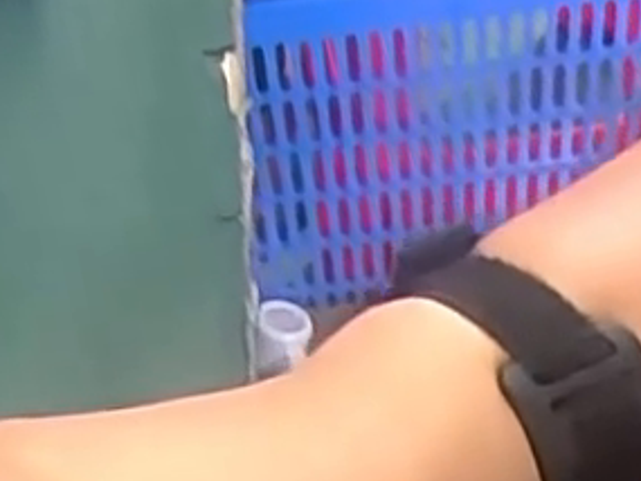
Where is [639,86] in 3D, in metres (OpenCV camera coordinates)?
(0.268, -0.130, 1.166)

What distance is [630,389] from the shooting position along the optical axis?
29.2 cm

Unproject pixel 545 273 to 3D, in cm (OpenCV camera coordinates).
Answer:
(4.9, 0.7, 30.7)

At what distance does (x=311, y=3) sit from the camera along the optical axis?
3.512 feet

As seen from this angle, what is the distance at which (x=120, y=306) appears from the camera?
1.407ft

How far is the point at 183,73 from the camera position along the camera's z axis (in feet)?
1.671

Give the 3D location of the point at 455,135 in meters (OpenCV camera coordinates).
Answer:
(0.116, -0.091, 1.188)

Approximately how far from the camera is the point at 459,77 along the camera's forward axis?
45.22 inches

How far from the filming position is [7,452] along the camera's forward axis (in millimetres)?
268

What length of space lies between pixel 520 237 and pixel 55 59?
0.254m

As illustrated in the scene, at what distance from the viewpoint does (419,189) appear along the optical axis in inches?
47.99

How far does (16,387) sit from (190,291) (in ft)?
0.202

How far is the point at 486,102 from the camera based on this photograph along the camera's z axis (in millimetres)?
1168

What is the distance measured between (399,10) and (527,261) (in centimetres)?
79.9

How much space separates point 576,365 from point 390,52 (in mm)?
850

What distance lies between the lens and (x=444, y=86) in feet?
3.778

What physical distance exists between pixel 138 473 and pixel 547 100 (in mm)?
952
